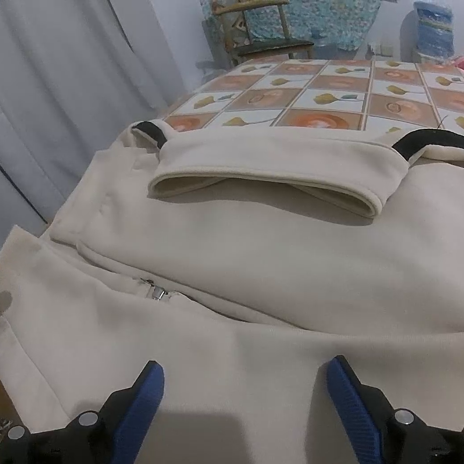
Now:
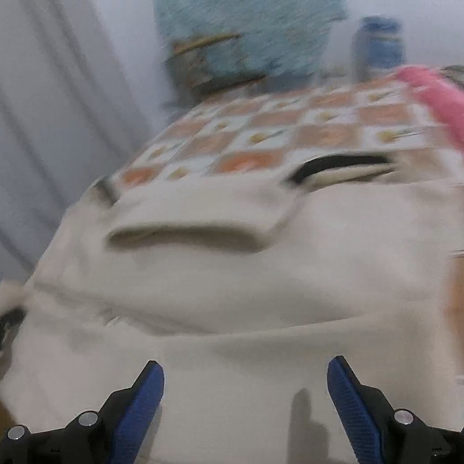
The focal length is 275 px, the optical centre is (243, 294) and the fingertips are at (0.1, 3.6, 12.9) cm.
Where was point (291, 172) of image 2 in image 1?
[398, 137]
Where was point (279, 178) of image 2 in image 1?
[381, 140]
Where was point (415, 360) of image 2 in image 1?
out of view
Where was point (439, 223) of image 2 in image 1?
out of view
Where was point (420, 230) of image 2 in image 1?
out of view
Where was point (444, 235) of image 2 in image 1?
out of view
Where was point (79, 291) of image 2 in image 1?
[107, 251]
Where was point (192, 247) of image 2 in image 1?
[268, 207]
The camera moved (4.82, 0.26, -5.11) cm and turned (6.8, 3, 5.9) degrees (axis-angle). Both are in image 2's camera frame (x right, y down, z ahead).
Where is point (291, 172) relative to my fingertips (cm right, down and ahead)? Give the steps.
Same point in image 1: (398, 137)
Lens distortion: too large to triangulate
Estimated depth ~ 21.6 cm
Right of the camera ~ 4.1 cm
Down from the camera ~ -10.4 cm
Offset = (right, down, depth) - fingertips = (4.1, -10.4, 21.6) - (0.1, 3.6, 12.9) = (4.0, -14.0, 8.7) cm
Between the fingers? no
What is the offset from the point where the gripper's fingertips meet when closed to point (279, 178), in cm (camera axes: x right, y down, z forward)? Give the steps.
Same point in image 1: (381, 140)
Lens distortion: too large to triangulate
Estimated depth ~ 21.8 cm
Right of the camera ~ 3.1 cm
Down from the camera ~ -9.9 cm
Offset = (right, down, depth) - fingertips = (3.1, -9.9, 21.8) - (0.1, 3.6, 12.9) = (3.0, -13.5, 8.9) cm
Between the fingers? no
